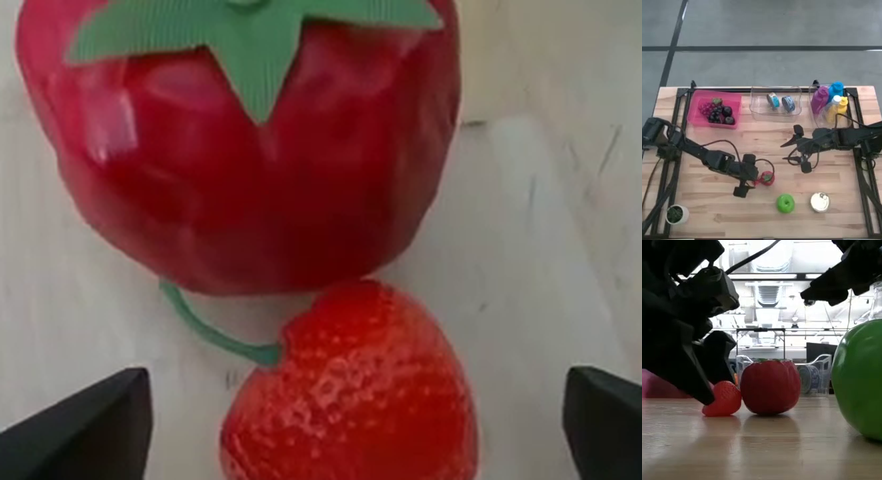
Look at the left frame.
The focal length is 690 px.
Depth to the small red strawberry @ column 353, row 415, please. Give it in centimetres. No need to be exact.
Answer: Approximately 9 cm
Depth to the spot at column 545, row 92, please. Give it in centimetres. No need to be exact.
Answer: Approximately 15 cm
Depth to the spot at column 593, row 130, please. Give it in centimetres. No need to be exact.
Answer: Approximately 15 cm
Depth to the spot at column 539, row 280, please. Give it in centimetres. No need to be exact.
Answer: Approximately 13 cm
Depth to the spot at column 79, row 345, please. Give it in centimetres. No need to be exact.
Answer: Approximately 13 cm
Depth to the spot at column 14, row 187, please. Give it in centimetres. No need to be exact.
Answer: Approximately 14 cm
